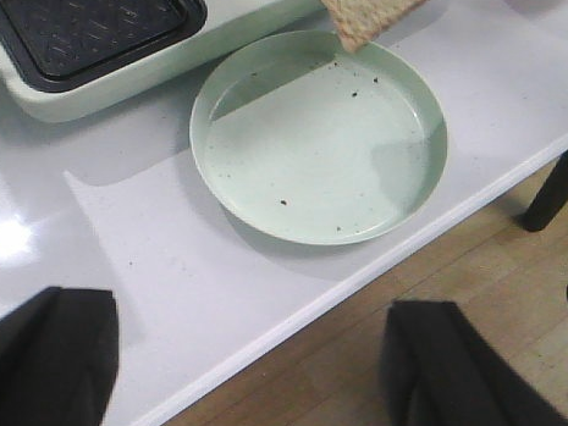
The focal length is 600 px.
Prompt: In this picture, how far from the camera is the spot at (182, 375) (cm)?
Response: Roughly 37.3 centimetres from the viewpoint.

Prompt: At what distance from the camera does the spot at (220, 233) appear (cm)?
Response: It's about 41.7 centimetres away.

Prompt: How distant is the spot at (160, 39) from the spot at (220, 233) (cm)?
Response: ~14.2 centimetres

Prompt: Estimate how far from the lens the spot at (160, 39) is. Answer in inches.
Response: The spot at (160, 39) sits about 16.3 inches away.

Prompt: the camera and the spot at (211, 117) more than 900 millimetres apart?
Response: No

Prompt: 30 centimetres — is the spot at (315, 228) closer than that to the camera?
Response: No

